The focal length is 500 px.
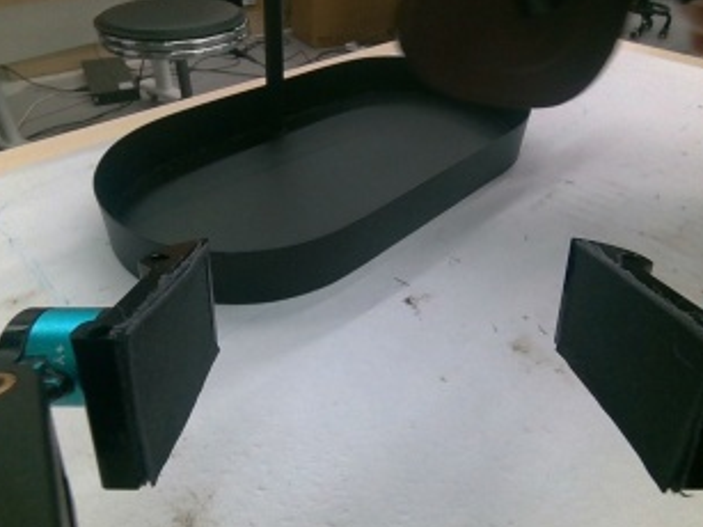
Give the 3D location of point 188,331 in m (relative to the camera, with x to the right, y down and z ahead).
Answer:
(-0.027, 0.011, 0.081)

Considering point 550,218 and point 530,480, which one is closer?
point 530,480

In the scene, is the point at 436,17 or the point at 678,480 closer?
the point at 678,480

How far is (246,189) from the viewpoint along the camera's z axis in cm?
29.9

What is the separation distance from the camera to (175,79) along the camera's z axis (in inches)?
76.54

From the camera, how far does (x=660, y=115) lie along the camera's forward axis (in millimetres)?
409

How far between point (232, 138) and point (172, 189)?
0.06 meters

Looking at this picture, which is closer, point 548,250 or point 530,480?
point 530,480

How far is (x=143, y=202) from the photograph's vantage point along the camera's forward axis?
0.926 ft

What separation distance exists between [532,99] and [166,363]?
9.36 inches

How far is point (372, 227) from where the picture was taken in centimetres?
23.9

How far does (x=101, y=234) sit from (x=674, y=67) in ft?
1.81

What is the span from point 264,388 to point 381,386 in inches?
1.77

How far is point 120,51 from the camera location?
98.0cm

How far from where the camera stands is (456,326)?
0.719 feet

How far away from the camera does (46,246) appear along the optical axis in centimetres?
25.1

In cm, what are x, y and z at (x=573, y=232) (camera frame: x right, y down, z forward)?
(12.3, -1.7, 27.8)
